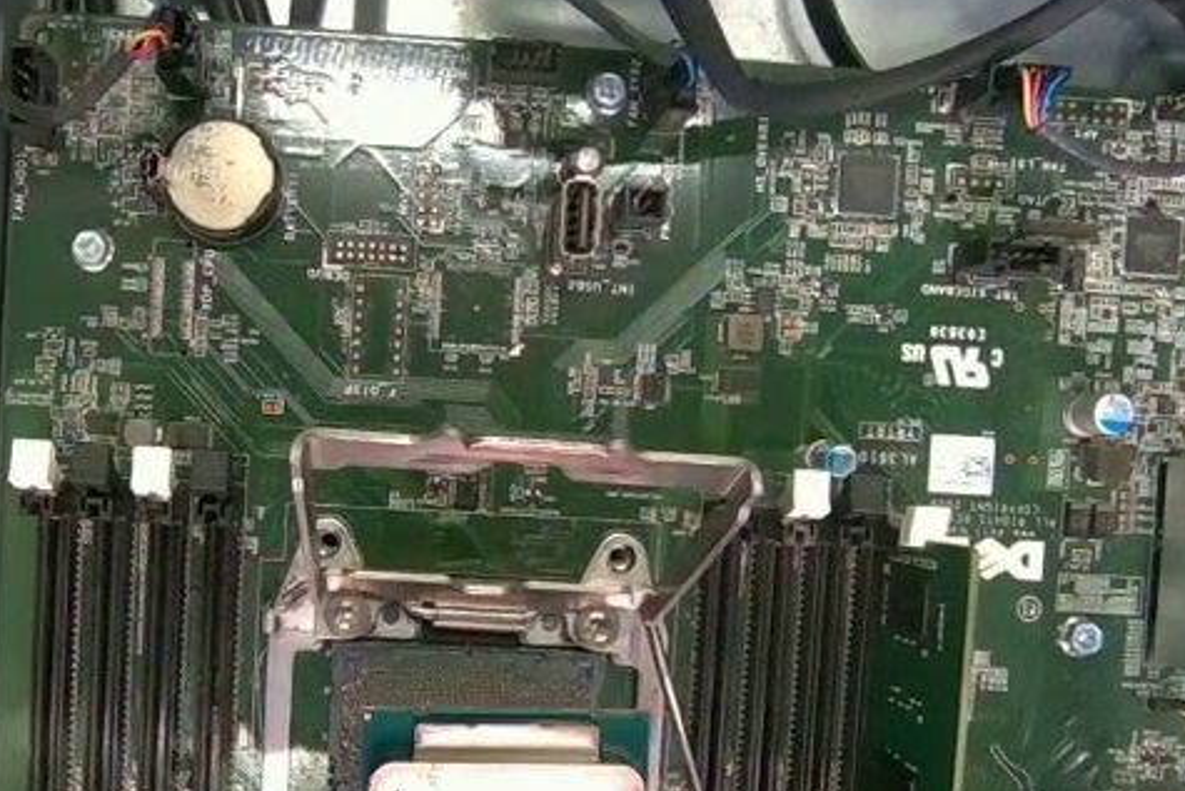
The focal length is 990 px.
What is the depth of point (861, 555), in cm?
18.6
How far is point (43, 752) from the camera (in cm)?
18.4
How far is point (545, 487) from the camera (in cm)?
18.9
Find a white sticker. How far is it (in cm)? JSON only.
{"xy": [961, 462], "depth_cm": 19.2}
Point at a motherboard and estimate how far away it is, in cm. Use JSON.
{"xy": [495, 333], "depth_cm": 18.8}
